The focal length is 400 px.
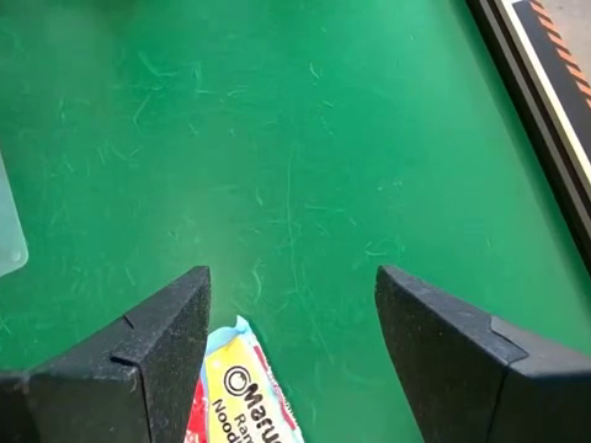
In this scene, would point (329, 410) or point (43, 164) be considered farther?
point (43, 164)

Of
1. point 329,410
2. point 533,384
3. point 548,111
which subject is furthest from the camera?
point 548,111

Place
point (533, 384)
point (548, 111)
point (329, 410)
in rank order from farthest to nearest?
1. point (548, 111)
2. point (329, 410)
3. point (533, 384)

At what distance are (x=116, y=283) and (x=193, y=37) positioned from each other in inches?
9.91

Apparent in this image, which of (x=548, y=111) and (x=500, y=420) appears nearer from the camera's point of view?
(x=500, y=420)

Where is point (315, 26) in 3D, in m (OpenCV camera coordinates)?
(0.019, -0.192, 0.396)

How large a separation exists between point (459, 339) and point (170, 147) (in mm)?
337

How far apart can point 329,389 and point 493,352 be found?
267mm

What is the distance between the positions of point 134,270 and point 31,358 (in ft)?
0.36

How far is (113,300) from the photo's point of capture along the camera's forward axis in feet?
1.07

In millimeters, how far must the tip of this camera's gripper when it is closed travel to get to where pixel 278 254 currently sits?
228

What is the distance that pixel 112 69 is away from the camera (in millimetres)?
386

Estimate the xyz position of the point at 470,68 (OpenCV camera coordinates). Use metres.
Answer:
(0.161, -0.142, 0.382)

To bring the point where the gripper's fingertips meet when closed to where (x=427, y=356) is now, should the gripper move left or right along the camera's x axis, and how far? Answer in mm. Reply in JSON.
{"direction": "right", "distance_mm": 24}

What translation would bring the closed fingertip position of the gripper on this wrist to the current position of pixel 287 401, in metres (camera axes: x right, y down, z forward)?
(-0.008, 0.120, 0.197)

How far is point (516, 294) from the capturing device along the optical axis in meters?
0.33

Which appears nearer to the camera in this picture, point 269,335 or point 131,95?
point 269,335

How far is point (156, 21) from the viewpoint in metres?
0.40

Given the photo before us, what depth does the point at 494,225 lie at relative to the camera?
34.3 centimetres

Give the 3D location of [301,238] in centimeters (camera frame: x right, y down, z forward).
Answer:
(0.4, 1.4, 34.0)

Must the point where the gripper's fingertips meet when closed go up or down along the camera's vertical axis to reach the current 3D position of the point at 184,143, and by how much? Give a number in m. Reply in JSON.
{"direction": "up", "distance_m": 0.091}

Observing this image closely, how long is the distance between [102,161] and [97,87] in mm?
81

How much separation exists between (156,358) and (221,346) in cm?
24.9

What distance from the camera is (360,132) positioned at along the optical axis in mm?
365

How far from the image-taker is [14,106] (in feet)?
1.23

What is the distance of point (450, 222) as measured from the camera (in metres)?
0.34

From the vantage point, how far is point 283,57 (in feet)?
1.27
